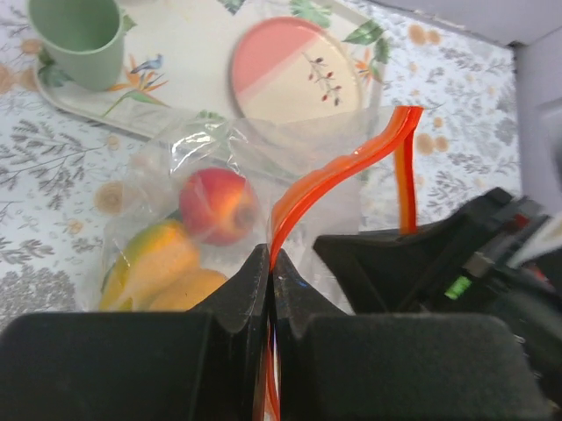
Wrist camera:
* **the bag seen at (202, 140) depth from viewpoint:** 0.441 m
* **the green cup seen at (79, 35) distance from lens:** 0.365 m
* **the pink plate seen at (294, 70) distance from lens:** 0.493 m
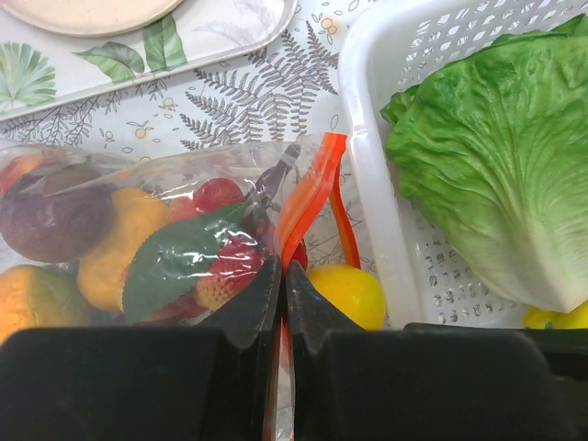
* **pixel (348, 367) depth from viewpoint:** 0.031 m
* **pixel (555, 309) distance from lens:** 0.229 m
* **pixel (240, 71) distance from lens:** 0.284 m
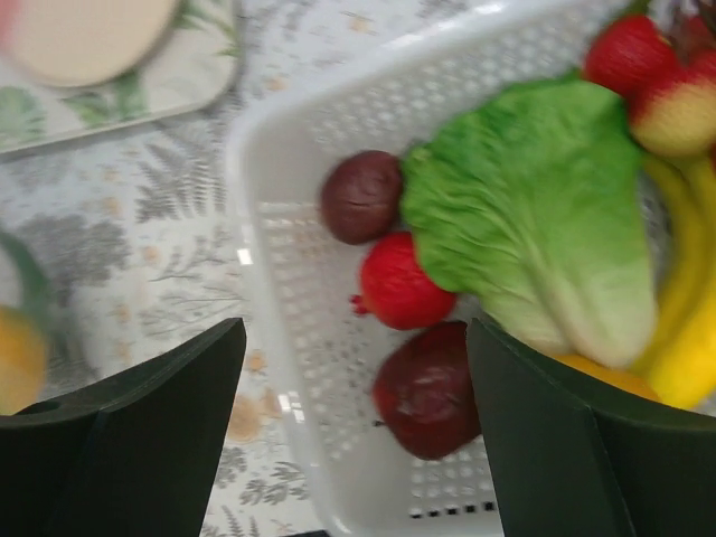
* **the red fruit seen at (397, 285) depth from viewpoint:** 0.264 m
* **the white slotted basket seen at (274, 281) distance from lens:** 0.254 m
* **pixel (576, 330) distance from lens:** 0.228 m
